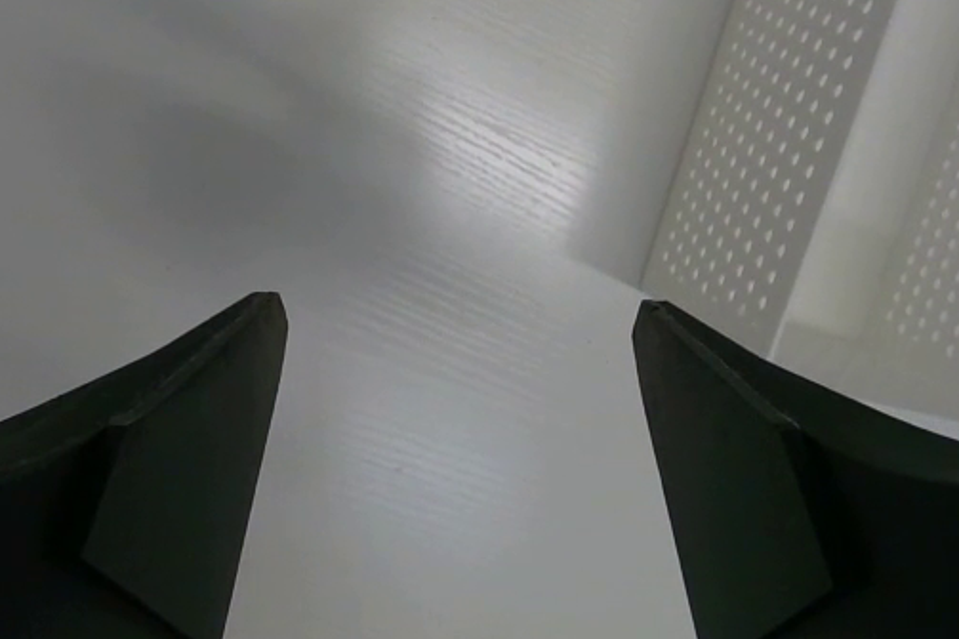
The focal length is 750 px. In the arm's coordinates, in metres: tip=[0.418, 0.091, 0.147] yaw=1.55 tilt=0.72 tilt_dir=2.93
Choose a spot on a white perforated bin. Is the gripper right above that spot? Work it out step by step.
White perforated bin: at (862, 210)
Going straight down, the gripper lands at: (390, 205)
Gap right in the image ≈ 0.217 m
Gap up in the image ≈ -0.008 m
Image right, in the arm's axes = (cos(yaw), sin(yaw)) = (cos(1.55), sin(1.55)) = (0.021, 1.000)
Image up, in the arm's axes = (-sin(yaw), cos(yaw)) = (-1.000, 0.021)
Move = gap right * image right + gap up * image up = 0.217 * (0.021, 1.000) + (-0.008) * (-1.000, 0.021) = (0.013, 0.217) m
Goal = tip + move = (0.418, 0.091) + (0.013, 0.217) = (0.431, 0.308) m
Distance to move = sqrt(0.013^2 + 0.217^2) = 0.217 m
Lined up (within 0.02 m)? 0.217 >= 0.02, so no
